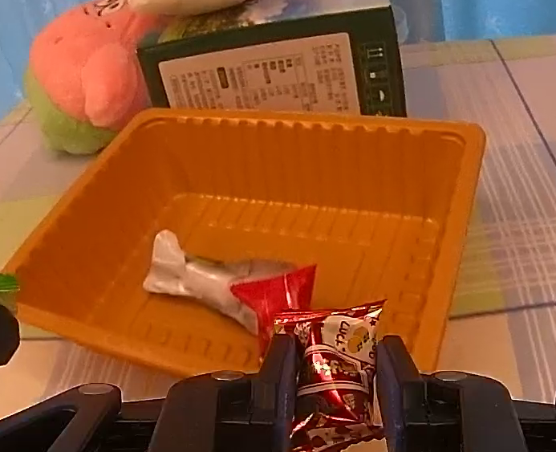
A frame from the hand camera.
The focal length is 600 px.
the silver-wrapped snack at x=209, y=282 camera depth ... 37 centimetres.
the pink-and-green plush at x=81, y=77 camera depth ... 53 centimetres.
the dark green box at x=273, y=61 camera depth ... 45 centimetres.
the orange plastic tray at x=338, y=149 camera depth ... 41 centimetres.
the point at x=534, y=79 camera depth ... 54 centimetres.
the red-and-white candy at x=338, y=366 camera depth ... 13 centimetres.
